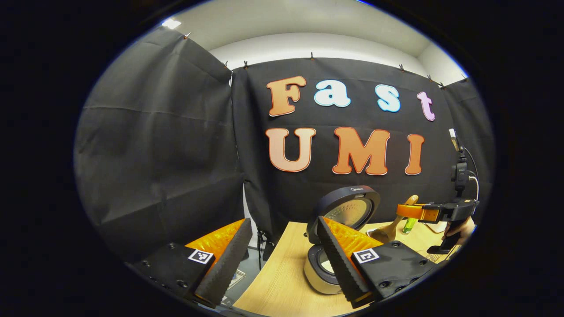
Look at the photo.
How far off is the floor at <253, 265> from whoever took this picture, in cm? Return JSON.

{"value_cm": 98.5}

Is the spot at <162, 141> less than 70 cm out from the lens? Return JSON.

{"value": true}

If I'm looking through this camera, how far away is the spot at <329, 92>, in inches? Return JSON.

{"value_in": 30.0}

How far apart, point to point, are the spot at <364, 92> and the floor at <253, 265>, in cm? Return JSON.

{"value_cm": 185.2}

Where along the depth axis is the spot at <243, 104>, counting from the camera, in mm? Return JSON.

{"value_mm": 949}

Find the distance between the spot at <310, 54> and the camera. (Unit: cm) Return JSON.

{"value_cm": 79.0}

